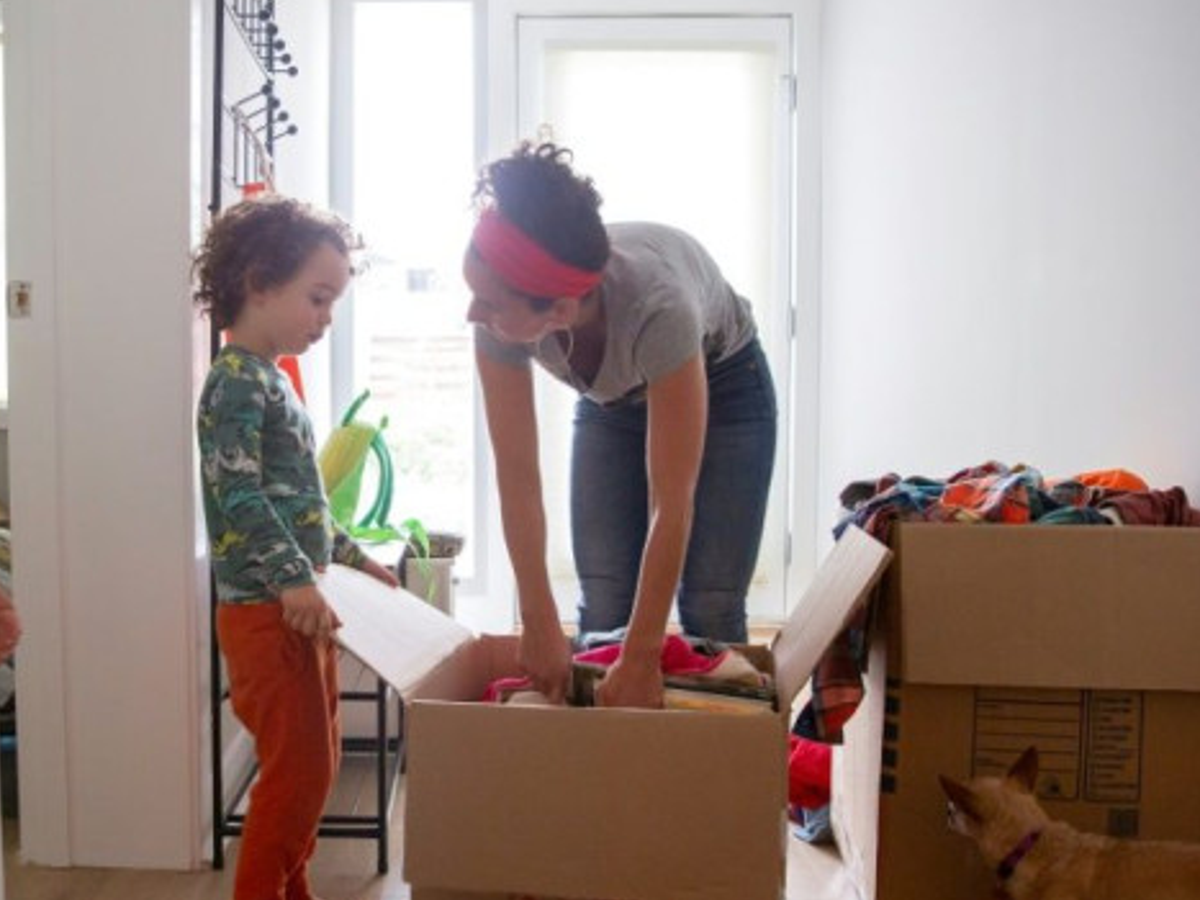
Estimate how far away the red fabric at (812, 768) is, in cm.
226.0
